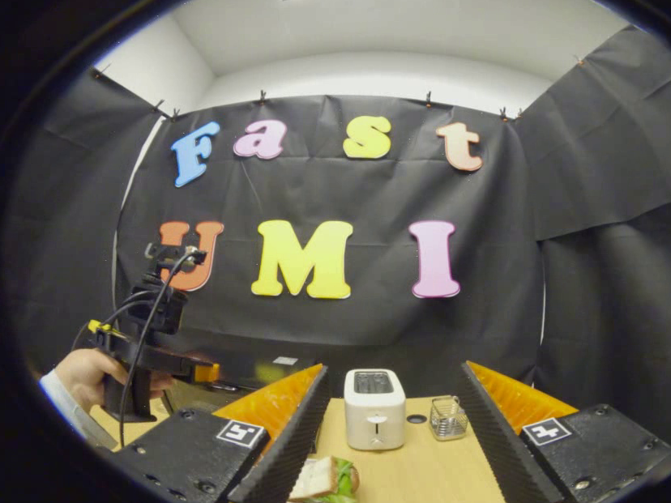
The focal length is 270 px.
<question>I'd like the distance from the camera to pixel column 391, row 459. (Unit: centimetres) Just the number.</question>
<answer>36.2</answer>
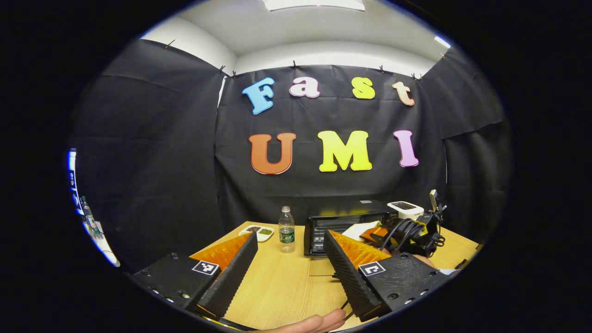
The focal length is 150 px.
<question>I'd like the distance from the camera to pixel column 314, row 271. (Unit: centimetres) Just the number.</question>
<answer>35.4</answer>
